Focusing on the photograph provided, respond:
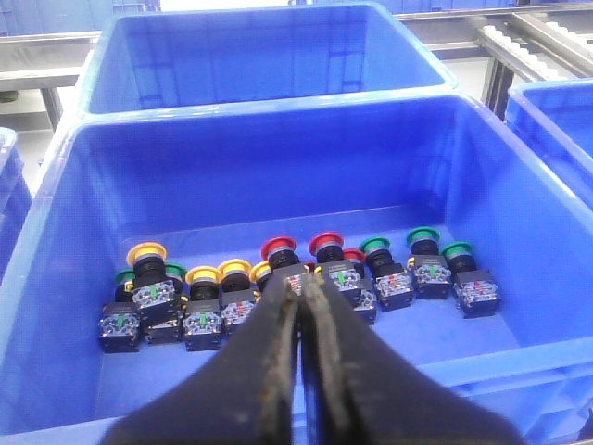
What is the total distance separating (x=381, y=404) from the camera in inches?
2.55

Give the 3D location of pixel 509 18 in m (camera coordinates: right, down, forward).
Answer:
(0.543, -0.471, 1.176)

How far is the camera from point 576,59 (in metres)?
0.969

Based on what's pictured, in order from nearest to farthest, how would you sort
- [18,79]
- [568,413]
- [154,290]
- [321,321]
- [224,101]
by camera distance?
[321,321] → [568,413] → [154,290] → [224,101] → [18,79]

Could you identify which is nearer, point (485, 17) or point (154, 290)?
point (154, 290)

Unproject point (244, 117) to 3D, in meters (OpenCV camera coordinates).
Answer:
(-0.055, -0.088, 0.473)

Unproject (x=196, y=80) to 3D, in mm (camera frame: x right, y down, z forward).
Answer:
(-170, -205, 770)

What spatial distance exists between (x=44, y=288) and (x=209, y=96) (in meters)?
0.526

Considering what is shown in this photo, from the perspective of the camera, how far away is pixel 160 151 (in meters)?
0.482

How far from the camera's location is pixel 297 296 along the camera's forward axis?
11.9 centimetres

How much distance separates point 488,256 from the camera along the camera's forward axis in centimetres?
47.9

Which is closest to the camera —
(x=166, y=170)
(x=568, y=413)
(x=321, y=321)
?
(x=321, y=321)

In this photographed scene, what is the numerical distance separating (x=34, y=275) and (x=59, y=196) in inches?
3.34

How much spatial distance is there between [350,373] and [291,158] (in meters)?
0.451

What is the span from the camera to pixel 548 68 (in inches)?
38.25

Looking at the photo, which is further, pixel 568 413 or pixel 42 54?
pixel 42 54

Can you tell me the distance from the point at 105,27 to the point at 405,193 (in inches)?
19.22

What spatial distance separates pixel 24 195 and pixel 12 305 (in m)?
0.193

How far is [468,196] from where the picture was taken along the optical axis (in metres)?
0.507

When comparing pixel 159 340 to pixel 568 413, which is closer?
pixel 568 413

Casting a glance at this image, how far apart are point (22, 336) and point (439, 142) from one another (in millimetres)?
448

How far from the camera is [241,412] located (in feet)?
0.205

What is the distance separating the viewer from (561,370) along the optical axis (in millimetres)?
274
